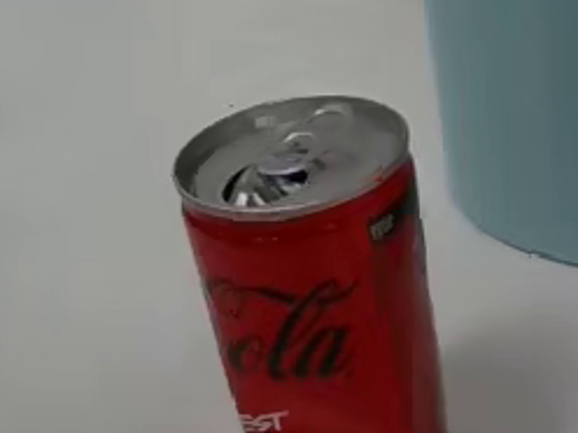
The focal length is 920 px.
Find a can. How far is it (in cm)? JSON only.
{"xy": [318, 320], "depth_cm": 19.4}
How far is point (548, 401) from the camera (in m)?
0.267
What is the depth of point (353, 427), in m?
0.213
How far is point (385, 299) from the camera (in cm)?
19.6
